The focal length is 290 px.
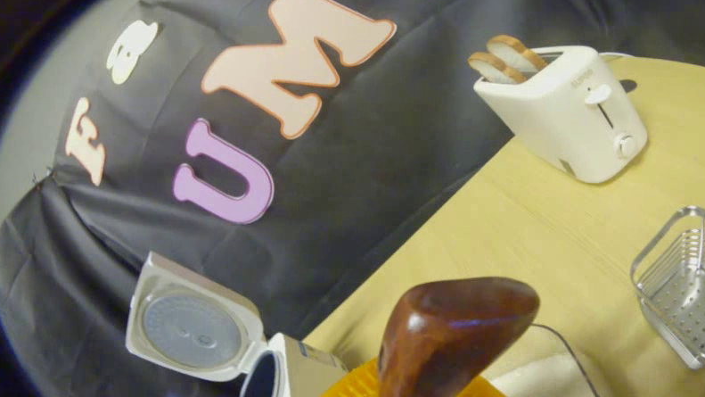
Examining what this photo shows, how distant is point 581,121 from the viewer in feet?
0.756

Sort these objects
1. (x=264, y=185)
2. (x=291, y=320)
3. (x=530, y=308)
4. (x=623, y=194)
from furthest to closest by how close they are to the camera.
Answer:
(x=291, y=320), (x=264, y=185), (x=623, y=194), (x=530, y=308)

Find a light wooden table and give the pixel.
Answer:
(699, 144)

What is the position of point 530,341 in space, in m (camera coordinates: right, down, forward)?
(0.179, 0.164, 0.215)

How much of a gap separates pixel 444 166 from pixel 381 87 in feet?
0.865

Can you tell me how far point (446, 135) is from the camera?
638mm

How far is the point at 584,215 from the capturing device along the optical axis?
26.8 cm

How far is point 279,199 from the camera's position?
73.8cm

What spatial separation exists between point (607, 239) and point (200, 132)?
86.3cm

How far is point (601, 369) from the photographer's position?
0.131m

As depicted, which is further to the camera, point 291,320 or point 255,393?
point 291,320

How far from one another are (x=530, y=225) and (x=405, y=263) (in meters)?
0.276

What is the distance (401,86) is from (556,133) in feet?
1.337

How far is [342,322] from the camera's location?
1.970 feet

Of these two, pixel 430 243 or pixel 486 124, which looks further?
pixel 486 124

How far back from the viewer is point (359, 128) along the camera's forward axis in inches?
25.78

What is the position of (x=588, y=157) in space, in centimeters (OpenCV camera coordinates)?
(27.6, -7.1, 25.5)

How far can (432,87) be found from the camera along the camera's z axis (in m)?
0.597
